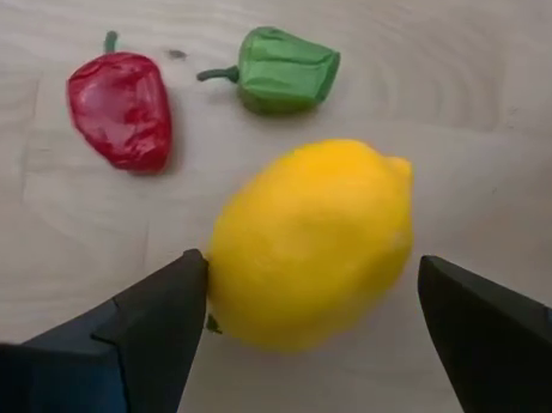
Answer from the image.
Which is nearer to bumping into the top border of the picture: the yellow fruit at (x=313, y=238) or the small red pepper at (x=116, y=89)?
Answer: the small red pepper
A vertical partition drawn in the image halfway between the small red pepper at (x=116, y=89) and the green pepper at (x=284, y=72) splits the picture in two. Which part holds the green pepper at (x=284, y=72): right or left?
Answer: right
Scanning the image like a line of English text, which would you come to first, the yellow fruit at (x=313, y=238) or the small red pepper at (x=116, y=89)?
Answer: the small red pepper
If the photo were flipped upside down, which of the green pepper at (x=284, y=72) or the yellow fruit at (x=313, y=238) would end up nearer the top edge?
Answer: the yellow fruit
